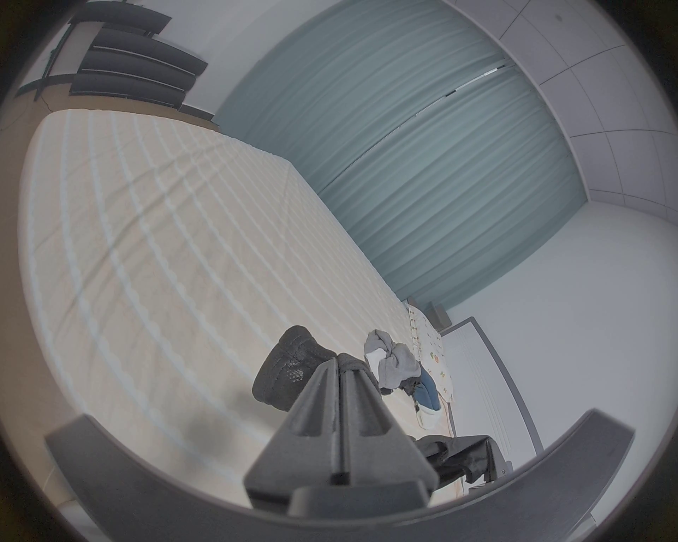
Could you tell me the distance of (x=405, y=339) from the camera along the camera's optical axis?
3.231 ft

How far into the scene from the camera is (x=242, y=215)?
1.589 feet

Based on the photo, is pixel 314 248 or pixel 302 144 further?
pixel 302 144

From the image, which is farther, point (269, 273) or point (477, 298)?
point (477, 298)

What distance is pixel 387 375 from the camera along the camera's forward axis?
0.506 metres

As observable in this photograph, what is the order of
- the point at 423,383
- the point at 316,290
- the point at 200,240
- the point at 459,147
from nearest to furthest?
1. the point at 200,240
2. the point at 316,290
3. the point at 423,383
4. the point at 459,147

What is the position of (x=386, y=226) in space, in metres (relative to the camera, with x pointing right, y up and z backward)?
(0.430, 0.390, -1.564)

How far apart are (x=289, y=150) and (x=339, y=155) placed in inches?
18.84

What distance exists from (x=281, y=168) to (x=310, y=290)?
0.872 meters

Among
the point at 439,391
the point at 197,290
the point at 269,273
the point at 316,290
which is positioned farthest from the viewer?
the point at 439,391

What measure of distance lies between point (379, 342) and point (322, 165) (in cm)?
148.5

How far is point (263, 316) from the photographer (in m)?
0.364

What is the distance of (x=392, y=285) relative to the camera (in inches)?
69.46

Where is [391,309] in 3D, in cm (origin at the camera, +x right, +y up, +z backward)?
(33.2, -24.2, -111.1)

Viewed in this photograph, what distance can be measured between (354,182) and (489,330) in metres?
1.654

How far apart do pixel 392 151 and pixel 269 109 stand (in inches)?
49.47

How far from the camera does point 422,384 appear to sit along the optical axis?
0.644 meters

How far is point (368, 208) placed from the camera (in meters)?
1.538

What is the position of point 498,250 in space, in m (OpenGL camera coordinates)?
(1.535, 0.194, -1.407)

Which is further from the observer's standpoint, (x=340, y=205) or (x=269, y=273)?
(x=340, y=205)

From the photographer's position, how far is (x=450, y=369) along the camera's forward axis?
1122mm

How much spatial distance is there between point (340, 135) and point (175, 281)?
5.389 feet

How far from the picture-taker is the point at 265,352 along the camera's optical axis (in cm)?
31.7
